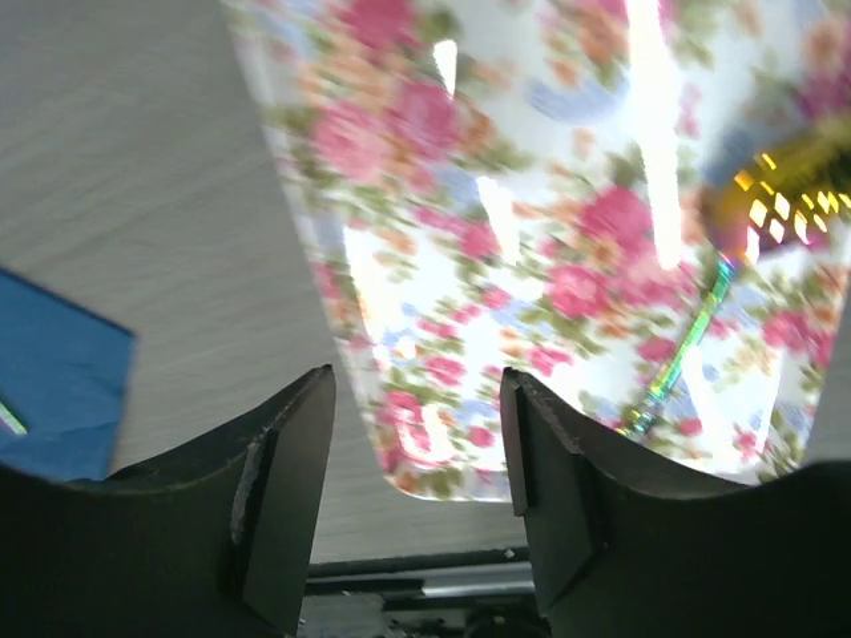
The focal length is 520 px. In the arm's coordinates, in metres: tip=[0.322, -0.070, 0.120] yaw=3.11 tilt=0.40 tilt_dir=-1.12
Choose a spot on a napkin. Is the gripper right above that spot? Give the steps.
Napkin: at (67, 358)
Spot straight below the gripper: (464, 250)
Offset right in the picture ≈ -0.250 m
Offset up in the picture ≈ -0.095 m
Picture right, in the arm's axes = (cos(yaw), sin(yaw)) = (cos(3.11), sin(3.11)) = (-1.000, 0.032)
Picture up, in the arm's axes = (-sin(yaw), cos(yaw)) = (-0.032, -1.000)
Move = offset right × picture right + offset up × picture up = -0.250 × (-1.000, 0.032) + (-0.095) × (-0.032, -1.000) = (0.253, 0.087) m
New position = tip + move = (0.322, -0.070) + (0.253, 0.087) = (0.575, 0.017) m
Length of the move = √(0.253² + 0.087²) = 0.268 m
Lined up (within 0.02 m)? 0.268 ≥ 0.02, so no
